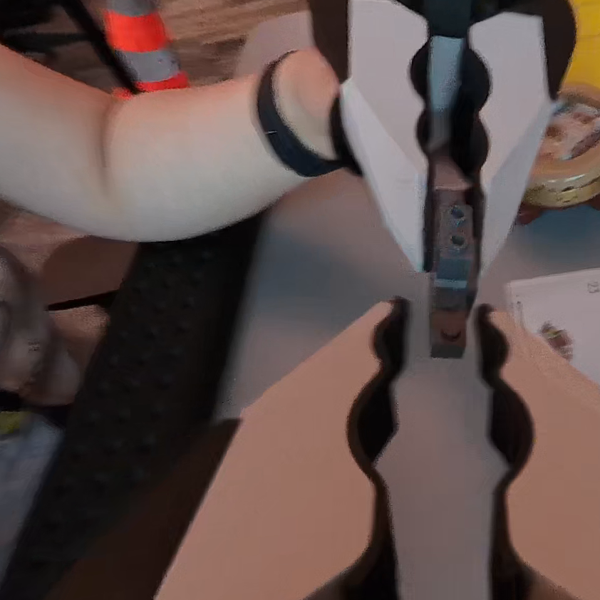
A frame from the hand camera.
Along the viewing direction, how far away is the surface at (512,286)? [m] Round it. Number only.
0.36
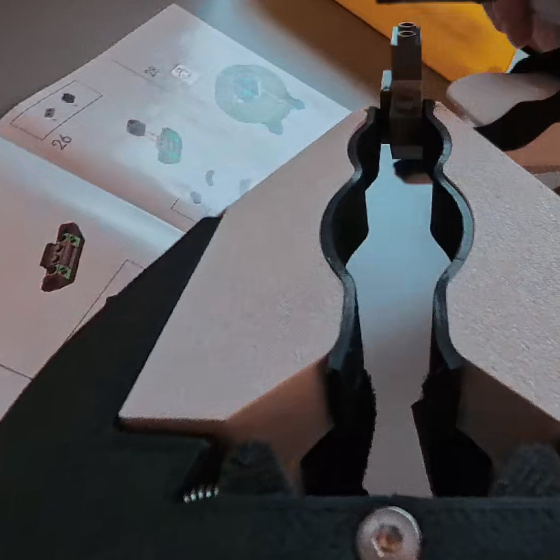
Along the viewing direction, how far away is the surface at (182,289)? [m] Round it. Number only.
0.09
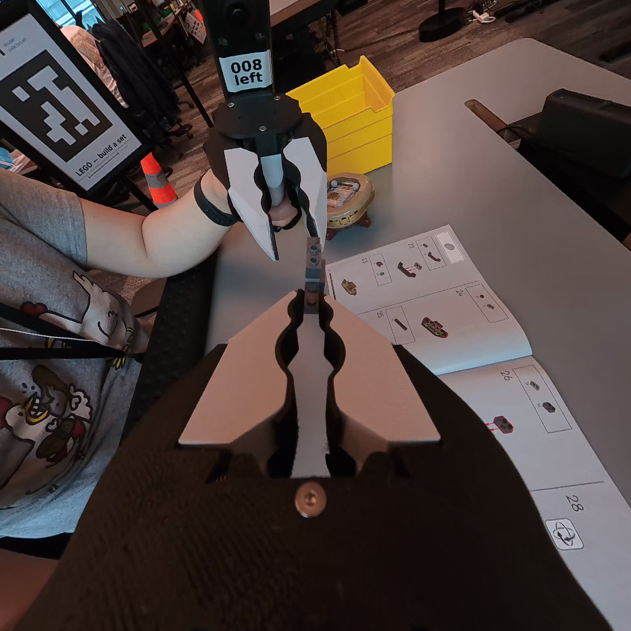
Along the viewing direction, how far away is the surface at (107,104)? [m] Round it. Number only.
0.65
